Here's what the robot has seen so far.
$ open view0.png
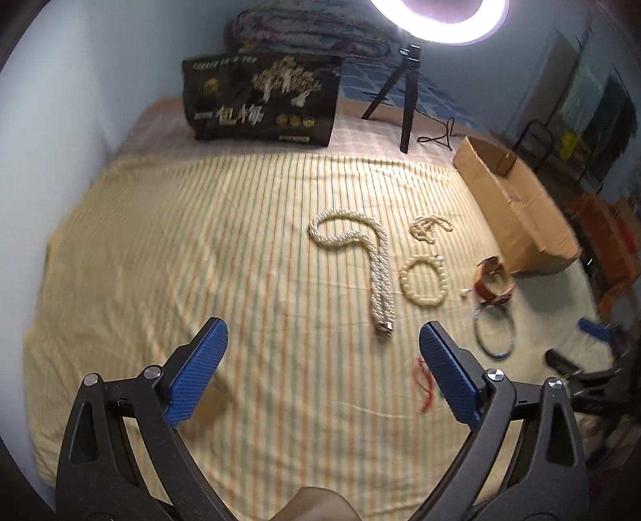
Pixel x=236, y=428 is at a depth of 150 mm.
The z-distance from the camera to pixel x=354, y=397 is 177 mm.
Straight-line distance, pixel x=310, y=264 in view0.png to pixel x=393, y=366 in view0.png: 124 mm.
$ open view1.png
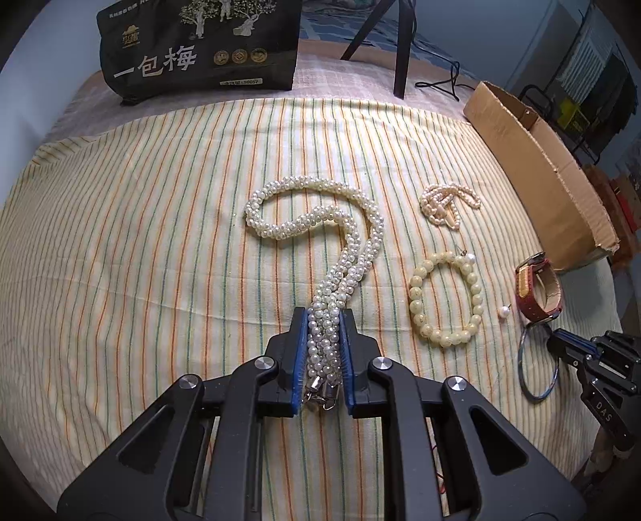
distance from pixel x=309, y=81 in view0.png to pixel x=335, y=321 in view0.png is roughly 311 mm
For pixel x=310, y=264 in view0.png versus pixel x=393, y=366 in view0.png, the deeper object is pixel x=310, y=264 in view0.png.
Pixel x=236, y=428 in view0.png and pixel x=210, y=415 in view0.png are 23 mm apart.
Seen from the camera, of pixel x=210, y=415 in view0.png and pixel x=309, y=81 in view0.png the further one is pixel x=309, y=81 in view0.png.
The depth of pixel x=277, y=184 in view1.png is 158 mm.
